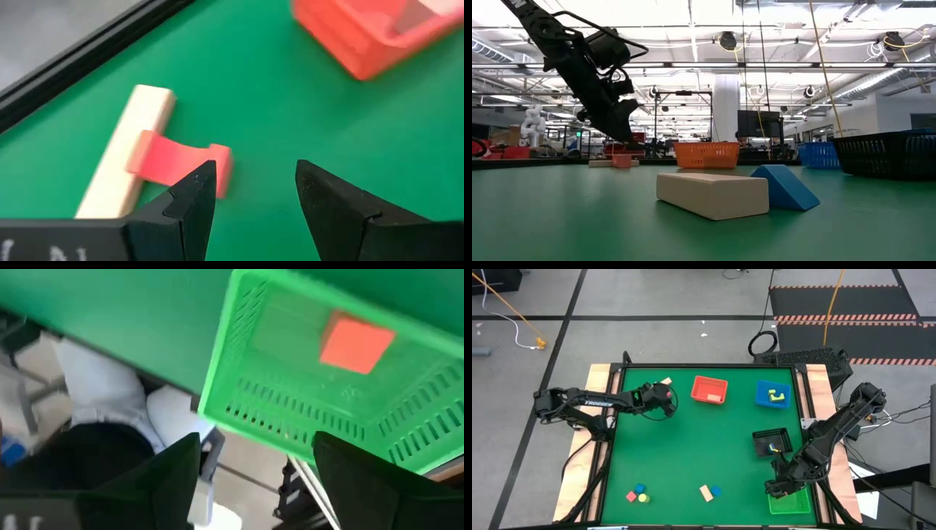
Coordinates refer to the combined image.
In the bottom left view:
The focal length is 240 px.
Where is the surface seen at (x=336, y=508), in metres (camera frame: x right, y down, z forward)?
(0.037, 0.039, 0.086)

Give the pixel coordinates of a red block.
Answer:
(356, 343)

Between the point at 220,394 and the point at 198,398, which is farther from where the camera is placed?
the point at 198,398

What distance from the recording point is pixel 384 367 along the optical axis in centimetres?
17.4

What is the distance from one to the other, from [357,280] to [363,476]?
12.0 centimetres

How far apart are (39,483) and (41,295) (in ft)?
1.467

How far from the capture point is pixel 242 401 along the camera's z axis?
18.7cm

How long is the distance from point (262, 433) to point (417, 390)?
0.115 metres

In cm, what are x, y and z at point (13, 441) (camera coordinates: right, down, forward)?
(-190.8, 36.9, 209.0)

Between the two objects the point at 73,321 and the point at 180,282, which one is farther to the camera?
the point at 73,321

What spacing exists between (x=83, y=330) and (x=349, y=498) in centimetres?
26.7

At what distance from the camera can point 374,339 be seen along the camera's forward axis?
14.5 cm

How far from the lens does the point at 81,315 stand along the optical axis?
227 mm

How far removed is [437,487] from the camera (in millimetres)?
58

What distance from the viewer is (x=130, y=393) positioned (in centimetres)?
72.5

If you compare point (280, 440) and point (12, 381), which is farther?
point (12, 381)

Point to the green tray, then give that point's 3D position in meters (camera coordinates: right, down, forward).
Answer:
[239, 376], at (0.006, -0.019, 0.197)

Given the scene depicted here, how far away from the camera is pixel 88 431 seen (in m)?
0.643

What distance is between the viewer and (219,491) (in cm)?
178.2
